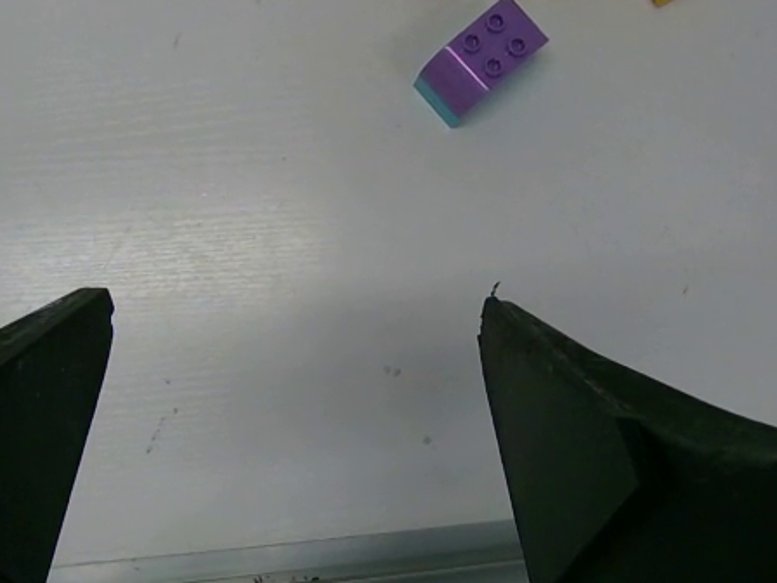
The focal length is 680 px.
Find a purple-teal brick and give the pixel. (481, 59)
